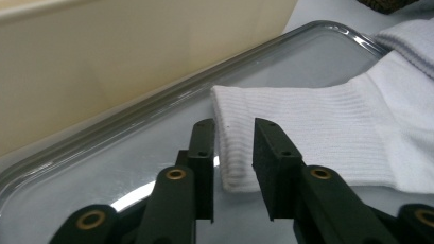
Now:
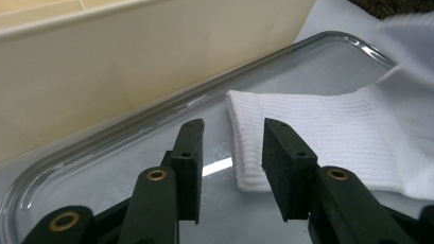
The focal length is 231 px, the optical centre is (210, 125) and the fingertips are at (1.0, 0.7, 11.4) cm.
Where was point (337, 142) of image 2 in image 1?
[327, 137]
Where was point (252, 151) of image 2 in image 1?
[237, 149]
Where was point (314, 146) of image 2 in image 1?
[303, 143]
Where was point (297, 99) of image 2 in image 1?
[286, 92]
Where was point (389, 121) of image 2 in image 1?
[380, 112]
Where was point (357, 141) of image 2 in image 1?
[347, 135]
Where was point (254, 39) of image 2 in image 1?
[239, 31]
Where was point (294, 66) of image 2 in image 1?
[283, 58]
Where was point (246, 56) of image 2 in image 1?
[232, 49]
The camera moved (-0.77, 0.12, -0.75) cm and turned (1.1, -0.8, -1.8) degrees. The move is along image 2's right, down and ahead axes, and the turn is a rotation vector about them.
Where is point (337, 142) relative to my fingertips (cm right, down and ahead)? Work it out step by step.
In image 1: (327, 137)
Lens distortion: small
With the camera's turn undone = (327, 137) rotated by (-1.1, 0.8, 1.8) degrees = (331, 145)
Shift in x = 331 − 337 = -6 px, too small to triangulate
Depth ≈ 14.2 cm
Right of the camera = (x − centre x) × depth / focal length = (337 − 210) × 14.2 / 231 = 7.8 cm
Down from the camera = (y − centre y) × depth / focal length = (142 − 125) × 14.2 / 231 = 1.0 cm
Offset = (right, down, depth) − fingertips = (7.8, 1.0, 14.2) − (1.0, 0.7, 11.4) = (6.8, 0.3, 2.8) cm
Would the fingertips close on that exact spot? no
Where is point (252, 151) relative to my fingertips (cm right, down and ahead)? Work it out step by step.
In image 1: (237, 149)
Lens distortion: small
With the camera's turn undone = (237, 149) rotated by (-1.1, 0.8, 1.8) degrees = (239, 154)
Shift in x = 239 − 252 = -13 px
Pixels from centre = 239 − 210 = 29 px
Depth = (focal length × move right − pixels from centre × move ahead) / shift = (231 × (-0.77) − 29 × (-0.75)) / (-13) = (-177.87 − (-21.75)) / (-13) = -156.12 / (-13) = 12.0 cm
Right of the camera = (x − centre x) × depth / focal length = (252 − 210) × 12.0 / 231 = 2.2 cm
Down from the camera = (y − centre y) × depth / focal length = (151 − 125) × 12.0 / 231 = 1.4 cm
Offset = (right, down, depth) − fingertips = (2.2, 1.4, 12.0) − (1.0, 0.7, 11.4) = (1.2, 0.7, 0.6) cm
Would the fingertips close on that exact spot? yes
